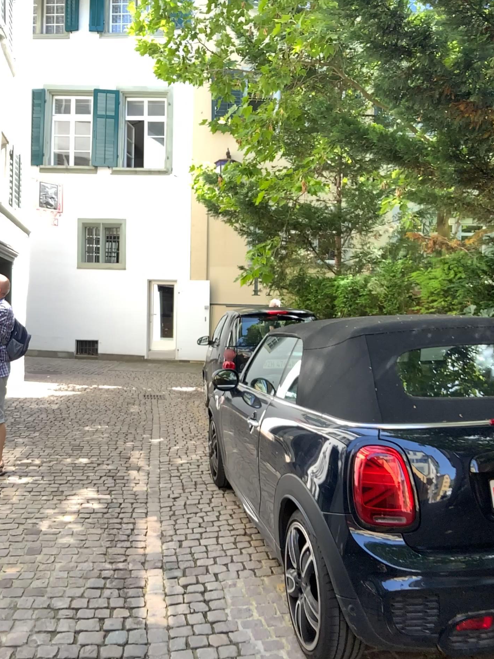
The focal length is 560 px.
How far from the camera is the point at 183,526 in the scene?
3.83 metres

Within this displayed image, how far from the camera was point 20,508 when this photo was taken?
4.00 m

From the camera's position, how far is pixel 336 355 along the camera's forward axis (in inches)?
102

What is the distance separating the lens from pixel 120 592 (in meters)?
2.91

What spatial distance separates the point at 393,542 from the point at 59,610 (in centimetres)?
170

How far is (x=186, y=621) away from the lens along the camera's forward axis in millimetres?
2655

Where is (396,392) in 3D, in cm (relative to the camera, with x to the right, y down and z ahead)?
(60, 25, 226)

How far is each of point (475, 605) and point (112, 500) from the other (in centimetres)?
300

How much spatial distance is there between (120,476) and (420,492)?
3.45 metres

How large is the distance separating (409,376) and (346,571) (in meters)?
0.80

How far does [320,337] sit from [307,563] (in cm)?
101

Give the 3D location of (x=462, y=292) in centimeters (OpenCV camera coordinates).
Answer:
(176, -30, 460)

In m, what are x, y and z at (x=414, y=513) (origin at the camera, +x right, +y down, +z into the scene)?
(0.59, 0.65, 2.00)

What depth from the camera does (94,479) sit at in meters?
4.81

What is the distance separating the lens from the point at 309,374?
8.68ft

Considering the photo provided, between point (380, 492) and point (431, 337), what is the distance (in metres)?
0.82

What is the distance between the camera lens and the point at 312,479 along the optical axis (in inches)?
86.3

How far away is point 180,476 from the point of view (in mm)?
4988
